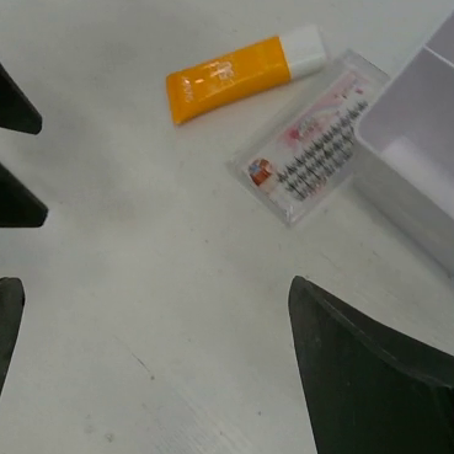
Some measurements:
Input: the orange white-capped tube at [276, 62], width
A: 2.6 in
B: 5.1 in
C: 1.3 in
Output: C
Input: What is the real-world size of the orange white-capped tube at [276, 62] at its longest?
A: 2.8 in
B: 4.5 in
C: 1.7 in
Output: B
